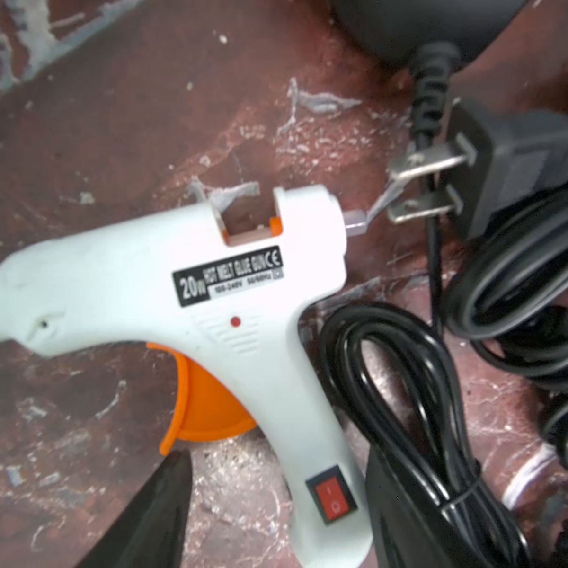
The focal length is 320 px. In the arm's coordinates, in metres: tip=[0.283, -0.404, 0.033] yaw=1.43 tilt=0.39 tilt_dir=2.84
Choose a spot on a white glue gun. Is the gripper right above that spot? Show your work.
White glue gun: at (157, 279)
Where the gripper would land: (278, 461)
Error right in the image: about -0.033 m
Error up in the image: about 0.052 m
Image right, in the arm's axes = (cos(yaw), sin(yaw)) = (cos(1.43), sin(1.43)) = (0.140, 0.990)
Image up, in the arm's axes = (-sin(yaw), cos(yaw)) = (-0.990, 0.140)
Move = error right * image right + error up * image up = -0.033 * (0.140, 0.990) + 0.052 * (-0.990, 0.140) = (-0.056, -0.025) m
Goal = tip + move = (0.283, -0.404) + (-0.056, -0.025) = (0.227, -0.429) m
Distance to move = sqrt((-0.056)^2 + (-0.025)^2) = 0.061 m
Lined up (within 0.02 m)? 0.061 >= 0.02, so no
